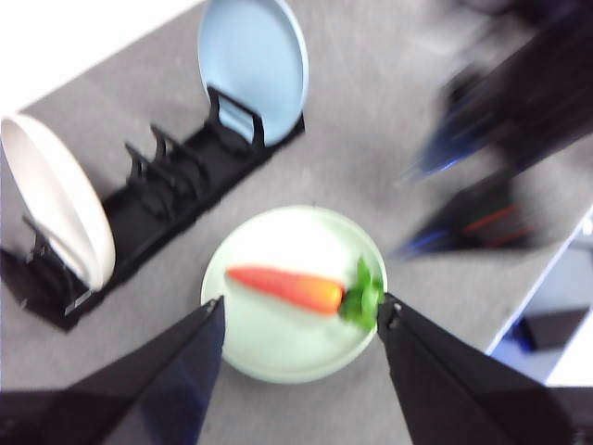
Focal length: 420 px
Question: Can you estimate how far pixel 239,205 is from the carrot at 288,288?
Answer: 16 cm

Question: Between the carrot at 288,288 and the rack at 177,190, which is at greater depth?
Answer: the rack

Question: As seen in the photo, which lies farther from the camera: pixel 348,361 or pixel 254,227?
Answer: pixel 254,227

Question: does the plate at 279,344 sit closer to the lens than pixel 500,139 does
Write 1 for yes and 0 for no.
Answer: 0

